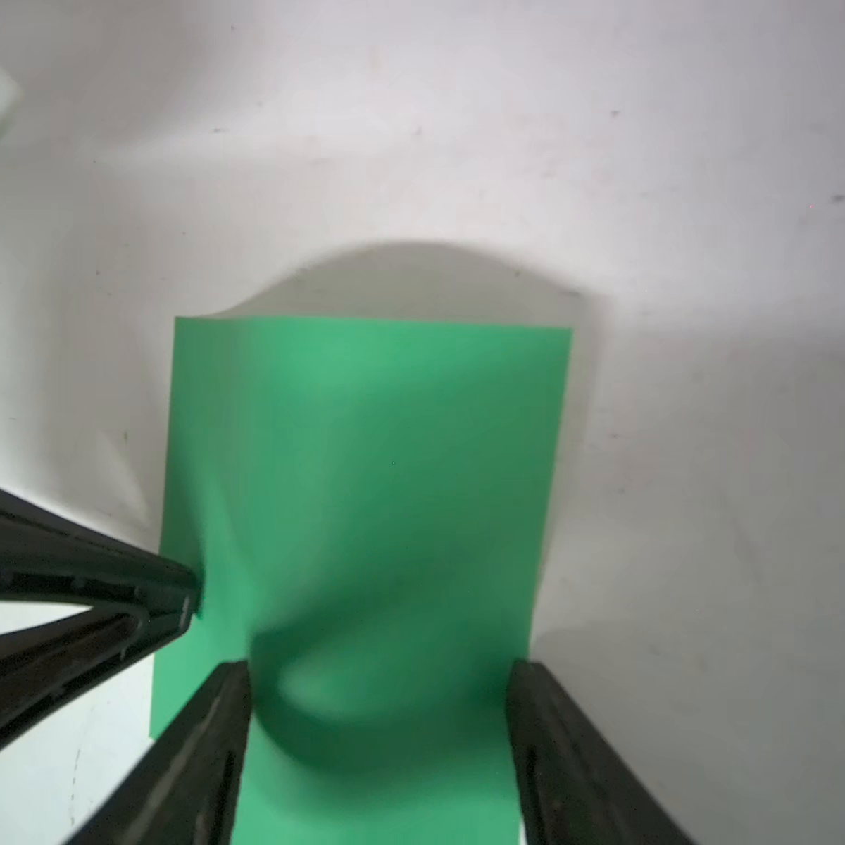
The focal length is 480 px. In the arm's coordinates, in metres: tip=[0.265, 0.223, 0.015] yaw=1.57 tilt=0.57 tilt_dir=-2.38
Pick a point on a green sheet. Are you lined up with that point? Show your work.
Green sheet: at (363, 438)
Spot straight below the gripper: (385, 674)
Gap right in the picture: about -0.005 m
Gap up in the picture: about 0.047 m
Picture right, in the arm's axes = (cos(yaw), sin(yaw)) = (cos(1.57), sin(1.57)) = (0.001, 1.000)
Picture up, in the arm's axes = (-sin(yaw), cos(yaw)) = (-1.000, 0.001)
Move = gap right * picture right + gap up * picture up = -0.005 * (0.001, 1.000) + 0.047 * (-1.000, 0.001) = (-0.047, -0.005) m
Target = tip + move = (0.265, 0.223) + (-0.047, -0.005) = (0.218, 0.218) m
Distance to move = sqrt((-0.047)^2 + (-0.005)^2) = 0.047 m
Lined up (within 0.02 m)? 0.047 >= 0.02, so no
